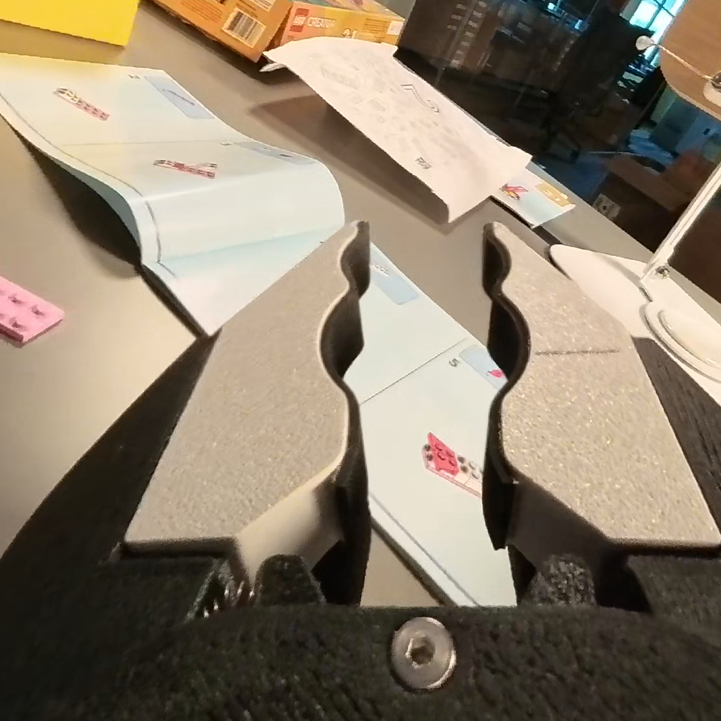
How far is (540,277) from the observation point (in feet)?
0.345

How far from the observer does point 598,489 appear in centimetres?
6.9

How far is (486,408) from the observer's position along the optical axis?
9.91 inches

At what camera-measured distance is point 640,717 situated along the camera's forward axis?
4.9 cm

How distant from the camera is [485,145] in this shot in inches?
19.92

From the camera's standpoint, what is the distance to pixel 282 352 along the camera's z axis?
9.5cm

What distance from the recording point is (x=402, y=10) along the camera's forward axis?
328.1cm

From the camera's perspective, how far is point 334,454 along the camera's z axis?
0.255 feet
